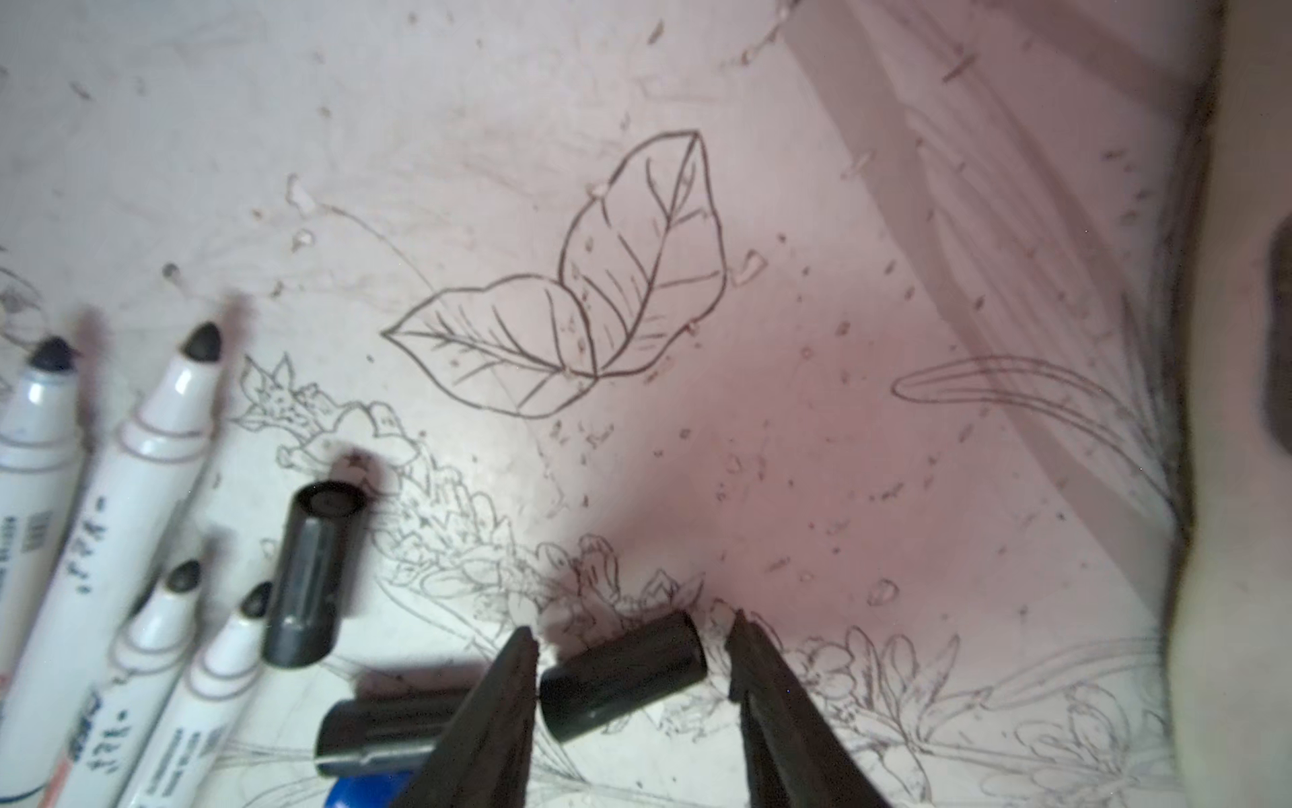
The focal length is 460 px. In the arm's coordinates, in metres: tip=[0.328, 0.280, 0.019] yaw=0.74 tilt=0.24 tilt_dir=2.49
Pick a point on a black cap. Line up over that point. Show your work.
Black cap: pixel (622, 676)
Spot straight below the gripper: (629, 647)
Gap right in the image ≈ -0.001 m
Gap up in the image ≈ -0.004 m
Image right, in the arm's axes = (cos(yaw), sin(yaw)) = (cos(0.74), sin(0.74)) = (0.738, 0.674)
Image up, in the arm's axes = (-sin(yaw), cos(yaw)) = (-0.674, 0.738)
Move = gap right × image right + gap up × image up = -0.001 × (0.738, 0.674) + (-0.004) × (-0.674, 0.738) = (0.002, -0.004) m
Goal = tip + move = (0.328, 0.280) + (0.002, -0.004) = (0.330, 0.276) m
Length of the move = √(0.002² + (-0.004)²) = 0.004 m
Lined up already (within 0.02 m)? 0.004 < 0.02, so yes
